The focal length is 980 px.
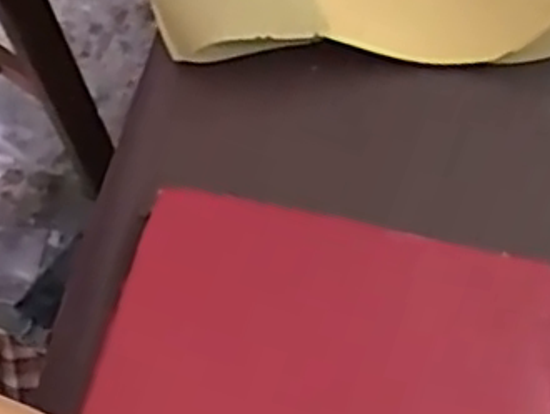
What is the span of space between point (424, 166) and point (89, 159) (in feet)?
2.412

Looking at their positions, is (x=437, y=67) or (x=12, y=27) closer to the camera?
(x=437, y=67)

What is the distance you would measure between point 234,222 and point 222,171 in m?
0.069

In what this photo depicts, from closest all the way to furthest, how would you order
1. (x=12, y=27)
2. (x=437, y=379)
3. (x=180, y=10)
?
(x=437, y=379)
(x=180, y=10)
(x=12, y=27)

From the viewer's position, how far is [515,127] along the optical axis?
413 millimetres

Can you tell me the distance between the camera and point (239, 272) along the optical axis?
34.1 centimetres

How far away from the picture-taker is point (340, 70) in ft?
1.373

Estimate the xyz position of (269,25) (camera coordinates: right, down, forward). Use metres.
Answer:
(-0.002, -0.073, 0.394)

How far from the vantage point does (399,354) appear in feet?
1.085

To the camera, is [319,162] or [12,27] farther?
[12,27]

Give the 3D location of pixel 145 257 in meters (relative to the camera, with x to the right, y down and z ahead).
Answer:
(-0.046, 0.018, 0.345)

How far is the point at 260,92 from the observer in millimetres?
418

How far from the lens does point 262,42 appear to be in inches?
15.86

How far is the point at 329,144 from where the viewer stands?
1.389 feet

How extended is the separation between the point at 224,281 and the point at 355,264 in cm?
4.7

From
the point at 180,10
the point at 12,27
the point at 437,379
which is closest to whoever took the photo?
the point at 437,379

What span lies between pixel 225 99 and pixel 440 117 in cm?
9.2

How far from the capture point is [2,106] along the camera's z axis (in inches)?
46.87

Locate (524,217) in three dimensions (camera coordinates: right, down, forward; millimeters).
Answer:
(101, 4, 400)

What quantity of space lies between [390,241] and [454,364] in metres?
0.049

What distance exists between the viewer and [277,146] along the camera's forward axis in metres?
0.416

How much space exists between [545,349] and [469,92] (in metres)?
0.134

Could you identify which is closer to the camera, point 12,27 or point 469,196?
point 469,196
